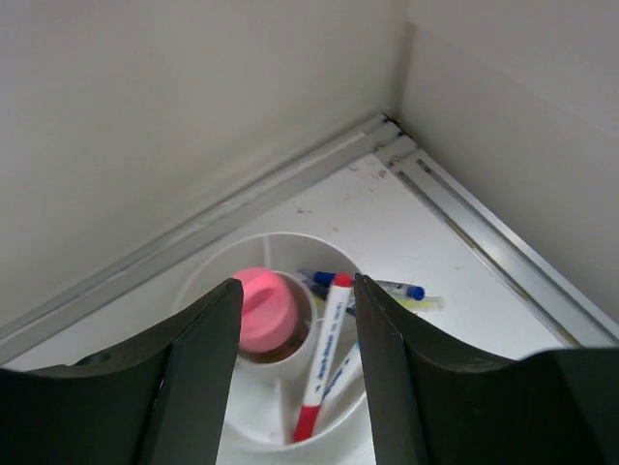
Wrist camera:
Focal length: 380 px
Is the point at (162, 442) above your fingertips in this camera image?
No
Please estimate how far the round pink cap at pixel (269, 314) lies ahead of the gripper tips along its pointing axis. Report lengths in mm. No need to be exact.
15 mm
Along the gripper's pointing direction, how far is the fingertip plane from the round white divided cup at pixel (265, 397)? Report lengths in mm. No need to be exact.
14 mm
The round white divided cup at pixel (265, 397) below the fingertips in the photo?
Yes
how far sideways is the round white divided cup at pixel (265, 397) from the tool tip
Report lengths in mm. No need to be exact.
Left 31 mm
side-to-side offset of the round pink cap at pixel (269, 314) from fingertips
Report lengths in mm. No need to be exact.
Left 16 mm
